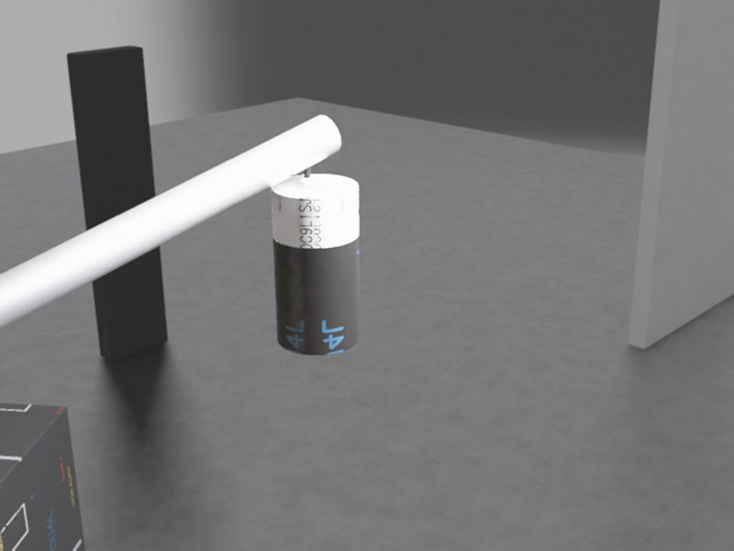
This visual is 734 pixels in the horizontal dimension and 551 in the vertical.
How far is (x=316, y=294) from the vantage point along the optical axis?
0.293 m

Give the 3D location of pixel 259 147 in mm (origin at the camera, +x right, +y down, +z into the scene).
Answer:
(-31, -37, 284)

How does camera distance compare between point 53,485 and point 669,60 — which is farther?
point 669,60

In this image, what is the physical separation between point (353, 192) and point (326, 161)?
4.741 meters

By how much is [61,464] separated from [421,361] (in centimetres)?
227.9

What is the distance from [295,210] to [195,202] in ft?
0.102

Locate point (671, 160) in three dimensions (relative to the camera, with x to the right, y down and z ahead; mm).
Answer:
(831, -315, 2713)

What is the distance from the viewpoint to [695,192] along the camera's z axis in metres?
2.876

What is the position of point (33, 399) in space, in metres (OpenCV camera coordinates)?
(-0.880, 0.328, 2.619)

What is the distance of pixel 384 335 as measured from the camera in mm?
2988

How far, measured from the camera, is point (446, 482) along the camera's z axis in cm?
223.2

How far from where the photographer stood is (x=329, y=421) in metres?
2.500

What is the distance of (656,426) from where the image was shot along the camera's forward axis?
8.075 ft

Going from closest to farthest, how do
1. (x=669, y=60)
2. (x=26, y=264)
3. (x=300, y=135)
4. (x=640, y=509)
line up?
(x=26, y=264)
(x=300, y=135)
(x=640, y=509)
(x=669, y=60)

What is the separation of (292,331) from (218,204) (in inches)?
1.93

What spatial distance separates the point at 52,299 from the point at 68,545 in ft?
1.244

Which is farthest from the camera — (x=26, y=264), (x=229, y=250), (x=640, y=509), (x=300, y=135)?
(x=229, y=250)

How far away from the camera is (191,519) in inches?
82.97

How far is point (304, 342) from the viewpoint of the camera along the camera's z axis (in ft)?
0.982

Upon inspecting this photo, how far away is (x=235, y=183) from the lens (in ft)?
0.900

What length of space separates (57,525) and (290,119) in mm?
5491

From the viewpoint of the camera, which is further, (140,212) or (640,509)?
(640,509)
